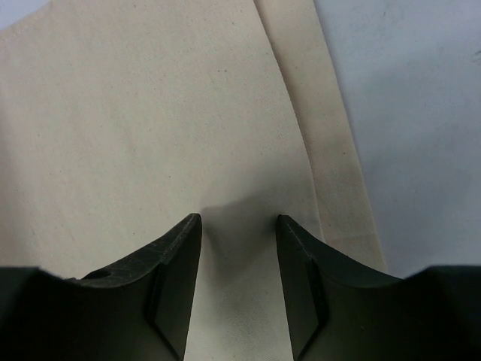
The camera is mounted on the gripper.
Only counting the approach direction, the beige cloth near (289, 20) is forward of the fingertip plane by 6 centimetres.
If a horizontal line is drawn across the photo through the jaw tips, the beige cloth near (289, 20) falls above it.
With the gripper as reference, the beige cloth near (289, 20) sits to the right.
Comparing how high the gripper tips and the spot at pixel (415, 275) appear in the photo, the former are higher.
